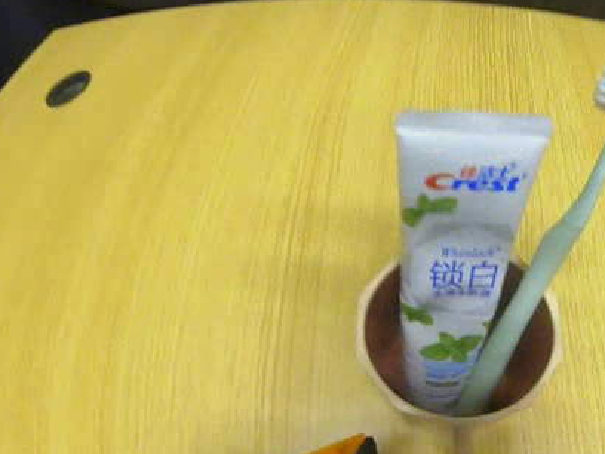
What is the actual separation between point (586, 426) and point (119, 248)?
33.1 centimetres

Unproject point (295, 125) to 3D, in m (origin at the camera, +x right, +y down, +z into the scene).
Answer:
(-0.009, -0.088, 0.364)

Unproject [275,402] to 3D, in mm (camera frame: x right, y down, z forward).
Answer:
(-22, 108, 252)

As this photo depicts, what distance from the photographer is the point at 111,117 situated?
0.420 meters

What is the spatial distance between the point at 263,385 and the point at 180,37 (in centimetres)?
40.6

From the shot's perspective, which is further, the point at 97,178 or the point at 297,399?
the point at 97,178

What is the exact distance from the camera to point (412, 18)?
0.426 metres

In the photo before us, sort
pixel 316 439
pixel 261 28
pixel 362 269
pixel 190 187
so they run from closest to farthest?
pixel 316 439
pixel 362 269
pixel 190 187
pixel 261 28

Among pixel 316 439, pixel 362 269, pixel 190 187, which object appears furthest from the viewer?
pixel 190 187

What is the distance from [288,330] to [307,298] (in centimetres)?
2.4

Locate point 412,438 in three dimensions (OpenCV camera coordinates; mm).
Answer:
(50, 127, 225)

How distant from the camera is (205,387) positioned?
26.6 centimetres

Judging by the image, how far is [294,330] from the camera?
0.274 m

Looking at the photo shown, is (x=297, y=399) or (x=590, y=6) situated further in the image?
(x=590, y=6)

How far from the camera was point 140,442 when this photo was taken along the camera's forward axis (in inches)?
10.04

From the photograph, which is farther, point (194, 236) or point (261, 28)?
point (261, 28)

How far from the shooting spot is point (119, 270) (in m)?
0.322

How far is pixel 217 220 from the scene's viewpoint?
328mm

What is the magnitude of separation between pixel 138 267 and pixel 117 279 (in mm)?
19

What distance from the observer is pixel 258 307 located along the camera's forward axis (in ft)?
0.939

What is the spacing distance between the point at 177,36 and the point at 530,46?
0.368 meters

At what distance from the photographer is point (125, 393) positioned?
10.74 inches
